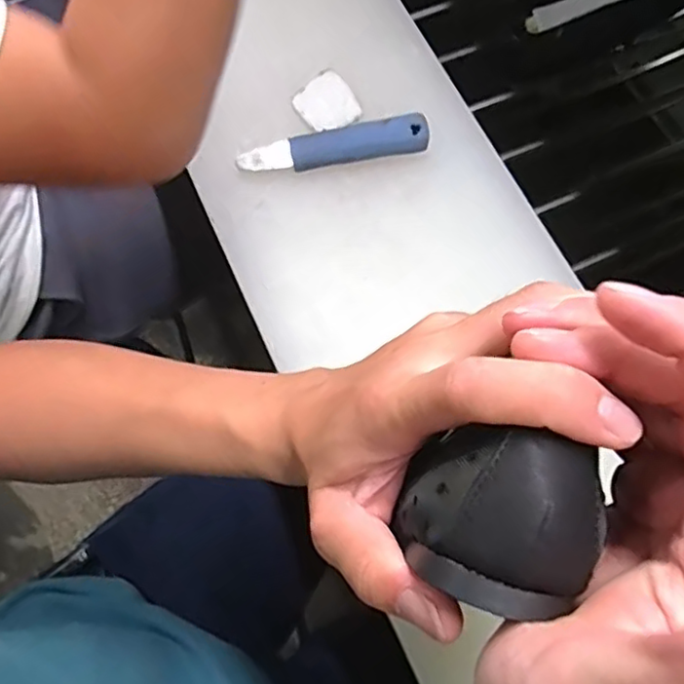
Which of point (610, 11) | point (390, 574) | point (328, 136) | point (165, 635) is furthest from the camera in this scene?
point (610, 11)

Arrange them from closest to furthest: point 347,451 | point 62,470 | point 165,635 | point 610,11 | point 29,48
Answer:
point 347,451
point 29,48
point 62,470
point 165,635
point 610,11

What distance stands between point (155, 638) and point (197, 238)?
43.8 cm

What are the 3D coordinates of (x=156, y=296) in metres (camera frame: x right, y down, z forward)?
(-0.222, -0.055, 0.788)

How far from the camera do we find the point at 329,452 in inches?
10.13

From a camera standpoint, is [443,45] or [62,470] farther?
[443,45]

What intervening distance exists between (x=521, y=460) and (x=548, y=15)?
1.851ft

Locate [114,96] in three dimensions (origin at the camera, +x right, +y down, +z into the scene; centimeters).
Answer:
(-12.5, -13.6, 36.1)

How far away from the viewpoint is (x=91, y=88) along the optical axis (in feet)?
1.150

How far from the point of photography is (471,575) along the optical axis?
0.189 m

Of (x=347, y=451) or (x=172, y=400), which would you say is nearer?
(x=347, y=451)

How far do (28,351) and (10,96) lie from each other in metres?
0.140

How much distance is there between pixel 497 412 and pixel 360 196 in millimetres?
363

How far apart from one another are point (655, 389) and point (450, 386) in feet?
0.196

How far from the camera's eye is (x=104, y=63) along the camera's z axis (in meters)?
0.345

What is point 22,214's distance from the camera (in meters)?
0.629

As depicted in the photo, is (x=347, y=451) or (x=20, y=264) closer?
(x=347, y=451)

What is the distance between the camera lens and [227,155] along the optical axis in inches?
20.58

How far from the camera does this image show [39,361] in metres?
0.376

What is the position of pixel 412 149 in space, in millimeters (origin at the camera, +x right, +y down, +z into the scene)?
(59, -159, 530)

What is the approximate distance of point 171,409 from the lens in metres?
0.337

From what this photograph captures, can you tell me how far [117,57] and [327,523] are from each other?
0.264m

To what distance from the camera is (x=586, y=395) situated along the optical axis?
0.182 meters
